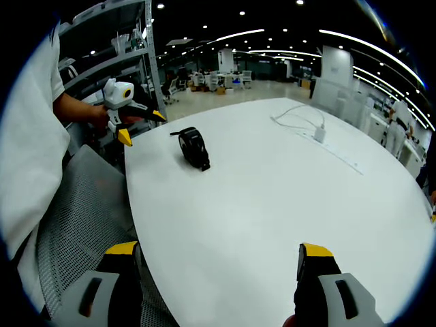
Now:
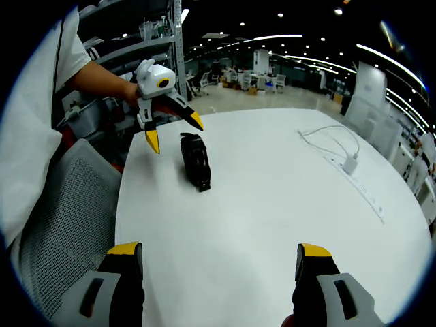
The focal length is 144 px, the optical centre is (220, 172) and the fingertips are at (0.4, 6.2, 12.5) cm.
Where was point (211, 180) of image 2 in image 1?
[210, 161]
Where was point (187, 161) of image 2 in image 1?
[187, 149]
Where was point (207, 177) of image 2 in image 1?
[206, 159]
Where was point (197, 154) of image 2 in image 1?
[196, 140]
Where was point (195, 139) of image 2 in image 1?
[191, 130]
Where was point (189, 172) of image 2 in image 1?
[190, 158]
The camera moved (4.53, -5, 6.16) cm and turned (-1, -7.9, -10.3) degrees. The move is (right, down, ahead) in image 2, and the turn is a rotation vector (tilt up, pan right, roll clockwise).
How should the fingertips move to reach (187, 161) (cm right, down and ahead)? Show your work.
In image 1: (187, 149)
Lens distortion: small
Without the rotation = (187, 149) rotated by (1, 7.9, 10.3) degrees = (212, 143)
Parallax in x = 212 - 187 = 25 px
Pixels from centre = 212 - 220 = -8 px
Depth = (focal length * move right - pixels from centre * move ahead) / parallax = (144 * 4.53 - (-8) * 6.16) / 25 = (652.32 - (-49.28)) / 25 = 701.6 / 25 = 28.1 cm
Right of the camera = (x - centre x) * depth / focal length = (187 - 220) * 28.1 / 144 = -6.4 cm
Down from the camera = (y - centre y) * depth / focal length = (161 - 172) * 28.1 / 144 = -2.1 cm
From the fingertips = (right, down, depth) - fingertips = (-6.4, -2.1, 28.1) - (0.4, 6.2, 12.5) = (-6.8, -8.3, 15.6) cm
Would the fingertips close on that exact spot? no
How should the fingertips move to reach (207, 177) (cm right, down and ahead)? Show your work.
In image 1: (206, 159)
Lens distortion: small
Without the rotation = (206, 159) rotated by (1, 7.9, 10.3) degrees = (229, 156)
Parallax in x = 229 - 207 = 22 px
Pixels from centre = 229 - 220 = 9 px
Depth = (focal length * move right - pixels from centre * move ahead) / parallax = (144 * 4.53 - 9 * 6.16) / 22 = (652.32 - 55.44) / 22 = 596.88 / 22 = 27.1 cm
Right of the camera = (x - centre x) * depth / focal length = (207 - 220) * 27.1 / 144 = -2.4 cm
Down from the camera = (y - centre y) * depth / focal length = (177 - 172) * 27.1 / 144 = 0.9 cm
From the fingertips = (right, down, depth) - fingertips = (-2.4, 0.9, 27.1) - (0.4, 6.2, 12.5) = (-2.8, -5.3, 14.6) cm
Would the fingertips close on that exact spot? no
